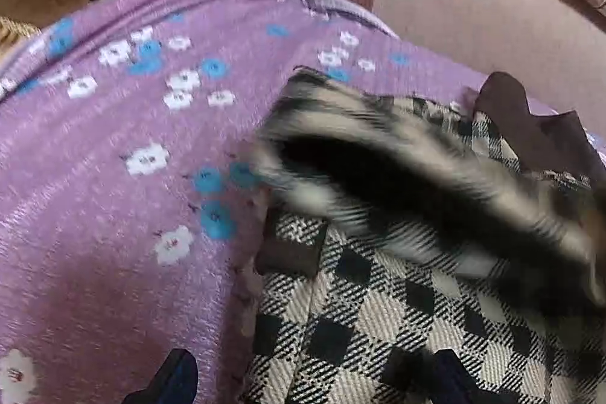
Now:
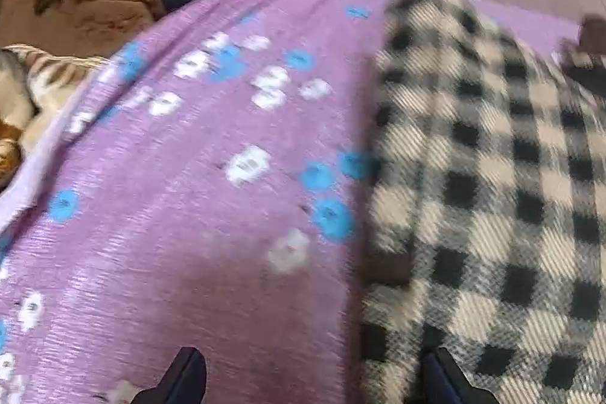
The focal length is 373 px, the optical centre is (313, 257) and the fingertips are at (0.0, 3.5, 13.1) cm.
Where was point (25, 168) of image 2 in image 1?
out of view
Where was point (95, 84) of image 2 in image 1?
[23, 54]
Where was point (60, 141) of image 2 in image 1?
out of view
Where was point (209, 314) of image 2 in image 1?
[98, 293]
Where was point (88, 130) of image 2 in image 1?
[7, 98]
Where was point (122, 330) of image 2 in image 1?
[17, 300]
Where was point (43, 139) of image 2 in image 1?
out of view
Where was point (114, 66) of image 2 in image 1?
[44, 38]
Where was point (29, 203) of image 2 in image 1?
out of view
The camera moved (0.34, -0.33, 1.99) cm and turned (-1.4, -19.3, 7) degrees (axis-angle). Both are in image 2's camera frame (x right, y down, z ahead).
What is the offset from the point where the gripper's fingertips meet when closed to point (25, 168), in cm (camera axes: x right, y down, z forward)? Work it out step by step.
Same point in image 1: out of view, so can't triangulate
Depth ~ 19.0 cm
Right of the camera ~ -19.4 cm
Down from the camera ~ -6.0 cm
From the fingertips = (right, down, depth) - fingertips = (-19.4, -6.0, 19.0) - (0.0, 3.5, 13.1) = (-19.4, -9.5, 5.9) cm
Between the fingers? no
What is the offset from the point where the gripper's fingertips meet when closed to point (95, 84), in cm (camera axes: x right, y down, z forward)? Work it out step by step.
Same point in image 1: (23, 54)
Lens distortion: too large to triangulate
Depth ~ 23.0 cm
Right of the camera ~ -16.9 cm
Down from the camera ~ -13.4 cm
From the fingertips = (right, down, depth) - fingertips = (-16.9, -13.4, 23.0) - (0.0, 3.5, 13.1) = (-16.9, -16.9, 9.9) cm
Between the fingers? no
